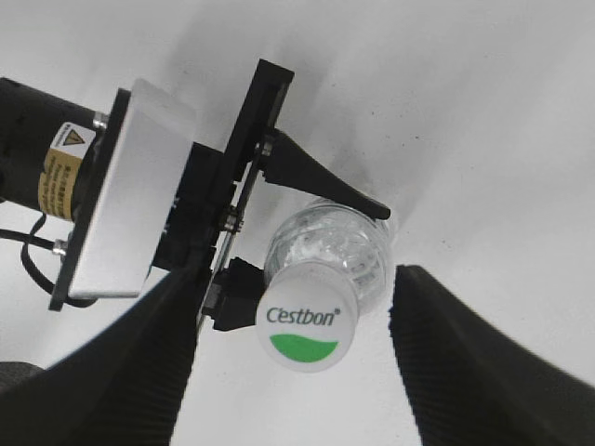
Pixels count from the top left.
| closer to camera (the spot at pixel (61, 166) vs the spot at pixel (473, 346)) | The spot at pixel (473, 346) |
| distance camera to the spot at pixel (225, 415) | 13.4 in |
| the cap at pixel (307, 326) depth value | 5.3 in |
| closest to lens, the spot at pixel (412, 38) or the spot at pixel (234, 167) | The spot at pixel (234, 167) |
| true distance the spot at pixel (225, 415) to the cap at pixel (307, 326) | 9.6 in |
